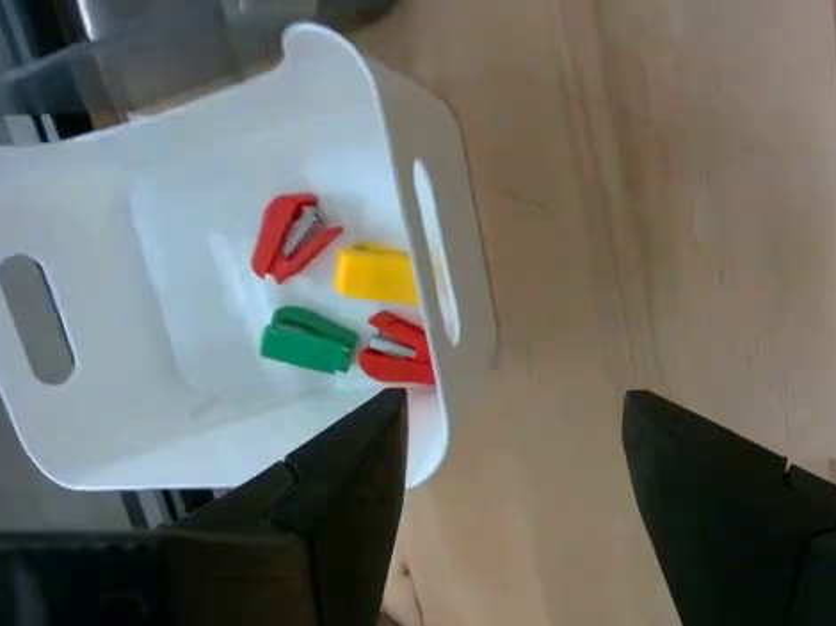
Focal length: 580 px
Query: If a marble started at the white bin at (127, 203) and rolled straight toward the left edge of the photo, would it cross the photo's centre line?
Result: no
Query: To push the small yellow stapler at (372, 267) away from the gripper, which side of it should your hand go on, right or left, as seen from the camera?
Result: right
